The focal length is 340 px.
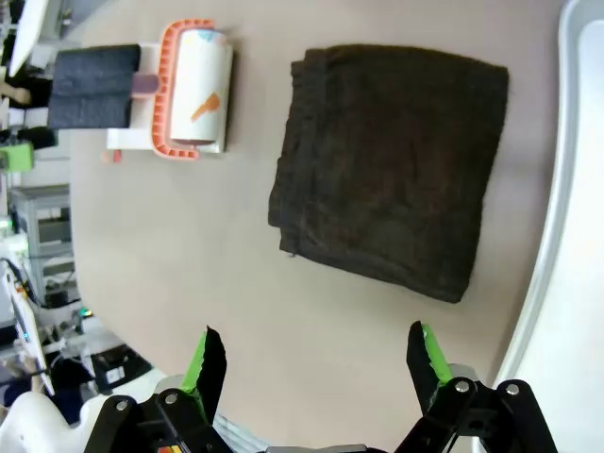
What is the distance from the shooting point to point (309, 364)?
0.31 m

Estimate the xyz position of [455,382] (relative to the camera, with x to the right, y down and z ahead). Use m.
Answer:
(0.047, 0.046, 0.092)

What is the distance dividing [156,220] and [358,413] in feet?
1.07

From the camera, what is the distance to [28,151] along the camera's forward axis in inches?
8.24

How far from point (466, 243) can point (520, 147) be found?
0.244ft

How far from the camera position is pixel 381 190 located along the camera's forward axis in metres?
0.24

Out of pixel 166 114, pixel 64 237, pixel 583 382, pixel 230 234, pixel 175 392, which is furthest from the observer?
pixel 64 237

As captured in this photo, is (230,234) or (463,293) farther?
(230,234)

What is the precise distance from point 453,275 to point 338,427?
0.19m

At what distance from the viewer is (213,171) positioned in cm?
34.3

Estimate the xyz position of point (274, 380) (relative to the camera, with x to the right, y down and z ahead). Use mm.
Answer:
(-29, 154, 339)

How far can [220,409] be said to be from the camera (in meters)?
0.40

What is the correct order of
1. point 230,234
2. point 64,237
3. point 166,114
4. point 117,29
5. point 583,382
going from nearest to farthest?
point 583,382, point 166,114, point 230,234, point 117,29, point 64,237

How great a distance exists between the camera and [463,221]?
8.28 inches

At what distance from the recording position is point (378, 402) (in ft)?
0.90

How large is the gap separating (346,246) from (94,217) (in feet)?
1.58

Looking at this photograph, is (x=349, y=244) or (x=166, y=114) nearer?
(x=349, y=244)

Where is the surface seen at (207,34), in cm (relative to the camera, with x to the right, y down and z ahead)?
(-8.5, -17.8, 26.5)

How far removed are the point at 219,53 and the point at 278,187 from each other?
137 millimetres

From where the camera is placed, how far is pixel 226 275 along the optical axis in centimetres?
35.4

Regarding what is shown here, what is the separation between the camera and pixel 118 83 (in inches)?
10.50

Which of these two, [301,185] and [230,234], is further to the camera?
[230,234]

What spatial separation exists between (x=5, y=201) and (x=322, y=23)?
1754 millimetres
